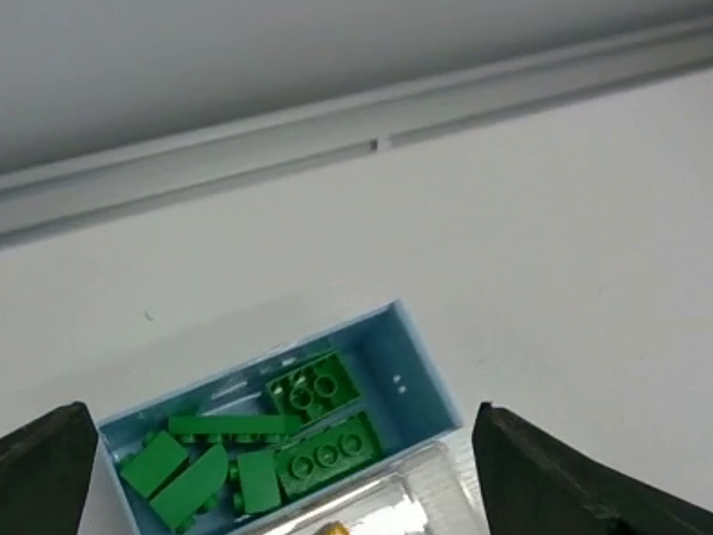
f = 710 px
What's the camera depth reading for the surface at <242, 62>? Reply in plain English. The camera's distance to the surface at <242, 62> comes out to 460 millimetres.
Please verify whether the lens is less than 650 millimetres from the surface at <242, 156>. Yes.
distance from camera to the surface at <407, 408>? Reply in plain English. The estimated depth of the surface at <407, 408> from the camera is 400 millimetres.
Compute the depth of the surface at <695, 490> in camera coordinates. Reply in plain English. Relative to the camera, the surface at <695, 490> sits at a depth of 458 millimetres.
